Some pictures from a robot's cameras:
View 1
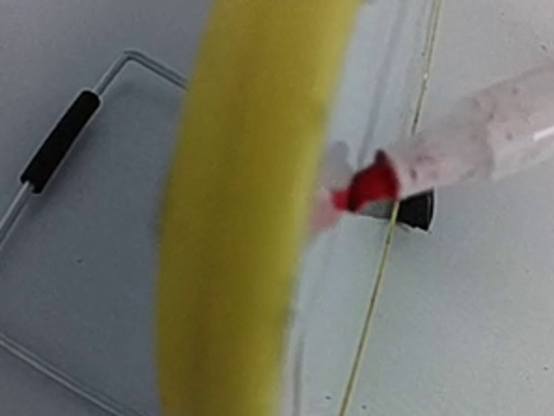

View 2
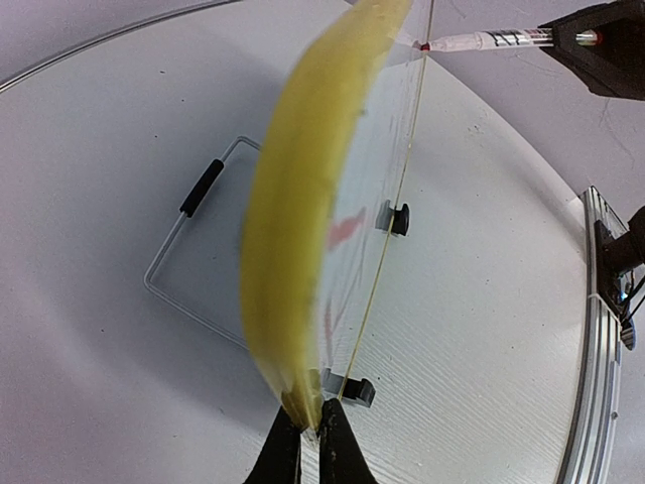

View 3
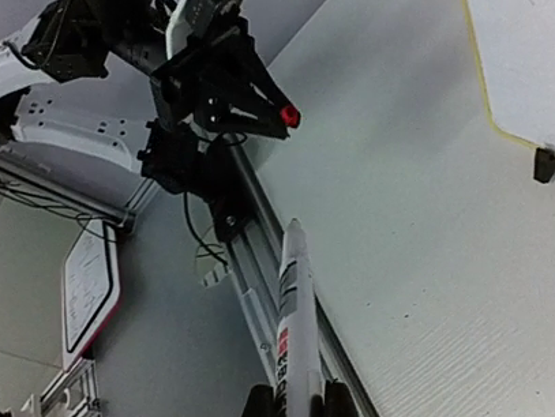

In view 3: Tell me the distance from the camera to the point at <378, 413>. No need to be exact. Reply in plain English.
Its depth is about 0.42 metres.
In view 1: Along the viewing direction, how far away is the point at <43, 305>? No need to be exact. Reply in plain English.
Roughly 0.23 metres.
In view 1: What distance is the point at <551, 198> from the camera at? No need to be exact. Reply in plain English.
It's 0.39 metres away.
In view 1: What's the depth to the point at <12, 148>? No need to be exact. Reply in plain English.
The depth is 0.26 metres.
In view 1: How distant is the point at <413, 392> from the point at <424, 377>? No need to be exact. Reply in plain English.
Just about 0.01 metres.
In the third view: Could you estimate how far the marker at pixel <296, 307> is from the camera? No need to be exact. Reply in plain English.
I'd say 0.12 metres.
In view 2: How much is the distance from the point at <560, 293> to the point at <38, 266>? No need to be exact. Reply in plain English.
It comes to 0.56 metres.
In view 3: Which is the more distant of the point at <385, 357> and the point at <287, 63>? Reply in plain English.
I think the point at <287, 63>.
